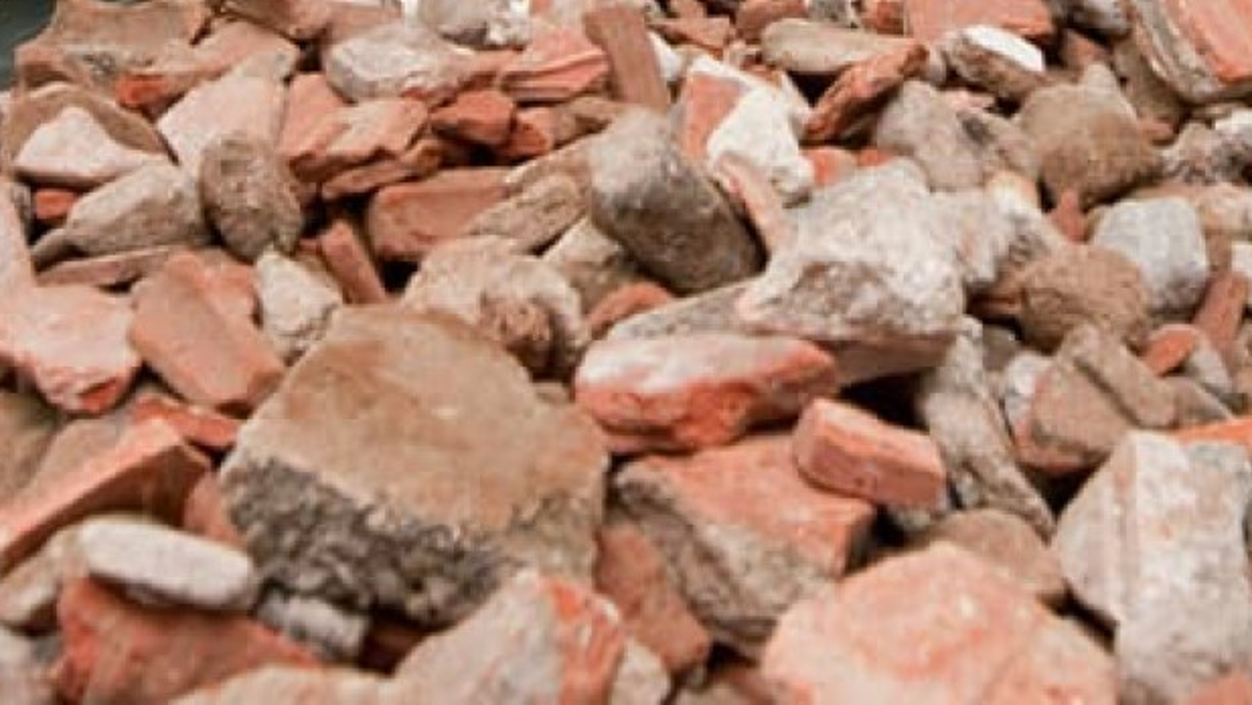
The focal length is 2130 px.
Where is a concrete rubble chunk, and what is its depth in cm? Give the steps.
Position in the image: (414, 468)
Edges: (227, 462), (602, 483)
Span in the image = √((602 - 227)² + (483 - 462)²) = 376 px
Real span ≈ 12.7 cm
Depth = focal length · real span / span in the image = 2130 · 12.7 / 376 = 71.9 cm
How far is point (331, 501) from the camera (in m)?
0.700
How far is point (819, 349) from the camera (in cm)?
79.2
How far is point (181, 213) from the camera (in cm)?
92.1
